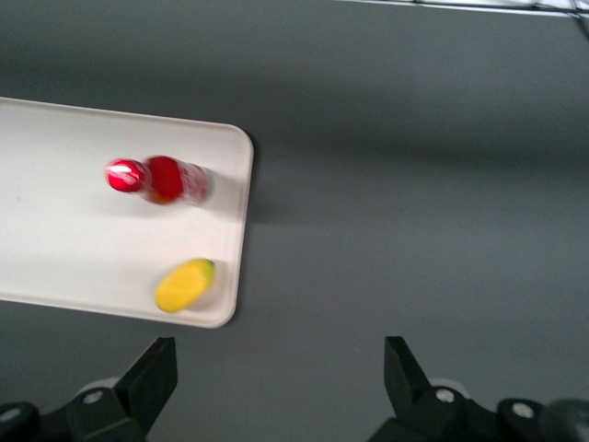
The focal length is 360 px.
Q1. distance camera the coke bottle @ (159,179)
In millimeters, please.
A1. 326mm

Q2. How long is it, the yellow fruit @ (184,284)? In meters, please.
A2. 0.083m

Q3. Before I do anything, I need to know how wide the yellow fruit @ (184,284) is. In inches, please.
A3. 1.8in

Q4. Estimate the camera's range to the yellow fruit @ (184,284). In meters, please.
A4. 0.429m

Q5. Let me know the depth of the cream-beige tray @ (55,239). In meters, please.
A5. 0.474m

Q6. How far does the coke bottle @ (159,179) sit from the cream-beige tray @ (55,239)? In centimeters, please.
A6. 25.7cm

